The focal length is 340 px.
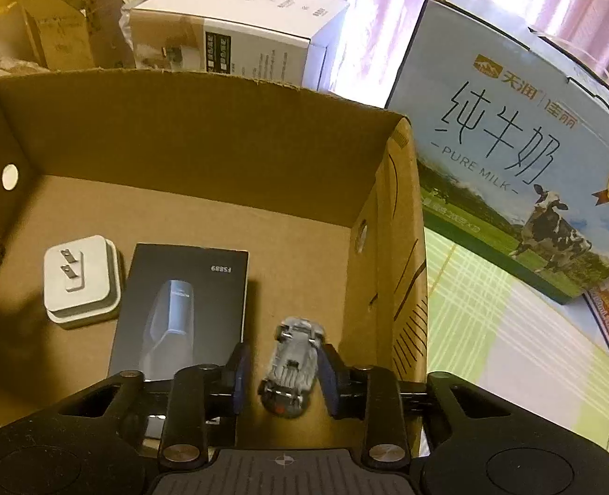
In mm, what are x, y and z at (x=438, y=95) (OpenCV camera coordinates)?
(93, -105, 214)

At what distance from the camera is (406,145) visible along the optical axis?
18.4 cm

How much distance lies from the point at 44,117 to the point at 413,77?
0.282 m

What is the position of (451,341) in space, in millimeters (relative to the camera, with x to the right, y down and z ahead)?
(122, 75, 263)

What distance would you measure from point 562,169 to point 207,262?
0.261 meters

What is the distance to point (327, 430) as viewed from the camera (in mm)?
210

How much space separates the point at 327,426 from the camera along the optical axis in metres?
0.211

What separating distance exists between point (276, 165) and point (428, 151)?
0.117 meters

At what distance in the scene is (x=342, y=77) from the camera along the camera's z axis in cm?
119.5

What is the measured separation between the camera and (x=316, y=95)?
19.4 centimetres

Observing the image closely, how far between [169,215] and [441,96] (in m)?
0.230

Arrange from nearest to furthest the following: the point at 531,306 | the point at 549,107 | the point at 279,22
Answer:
1. the point at 549,107
2. the point at 279,22
3. the point at 531,306

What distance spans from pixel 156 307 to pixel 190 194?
0.412 feet

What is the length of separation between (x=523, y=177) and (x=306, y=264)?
0.611 feet

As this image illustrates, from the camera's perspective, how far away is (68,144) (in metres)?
0.238

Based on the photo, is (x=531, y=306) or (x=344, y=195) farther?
(x=531, y=306)

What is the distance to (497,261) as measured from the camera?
0.306m

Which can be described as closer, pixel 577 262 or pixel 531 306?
pixel 577 262

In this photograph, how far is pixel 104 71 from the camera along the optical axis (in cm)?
18.3

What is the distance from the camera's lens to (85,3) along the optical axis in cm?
58.6

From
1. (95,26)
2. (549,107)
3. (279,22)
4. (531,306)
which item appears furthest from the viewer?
(95,26)

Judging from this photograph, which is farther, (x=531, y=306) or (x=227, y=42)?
(x=531, y=306)

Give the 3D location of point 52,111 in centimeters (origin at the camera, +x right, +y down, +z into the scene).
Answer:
(-19.5, -11.1, 20.7)
